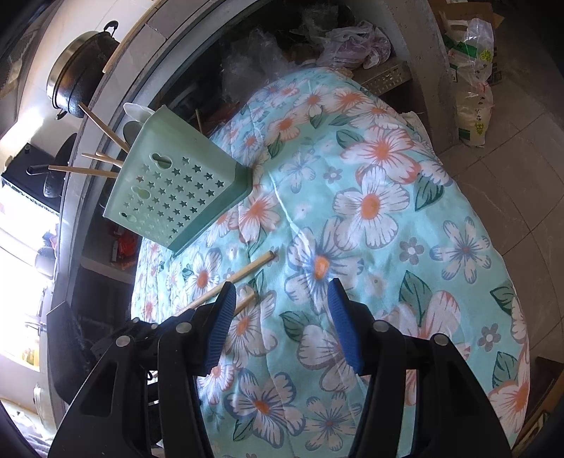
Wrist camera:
From the camera, how far is the spot at pixel x=244, y=371, in m? Return JSON.
Answer:
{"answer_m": 0.151}
Give me the range from the camera to the spot at pixel x=290, y=100. In m, please. Return JSON.
Answer:
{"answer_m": 0.275}
What's the depth to the spot at pixel x=345, y=237, in m? Return JSON.
Answer:
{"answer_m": 0.158}
